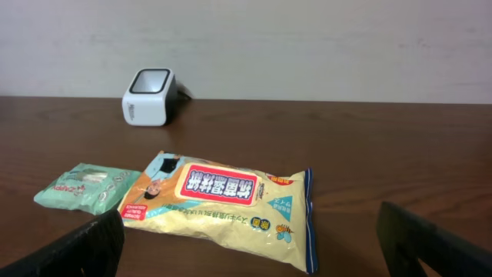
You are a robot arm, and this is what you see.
In the camera's view, shifting the gripper which way, left or right, would narrow the sideways gap to the mint-green packet at (89,188)?
A) left
B) right
Answer:
A) left
If the yellow pack at (195,197) switched sides relative to the gripper, would it end up on the camera's left?
A) yes
B) no
Answer:
B) no
If the yellow pack at (195,197) were exchanged with the mint-green packet at (89,188), would the yellow pack at (195,197) have to travel rightward in the camera's view?
A) no
B) yes
Answer:
A) no
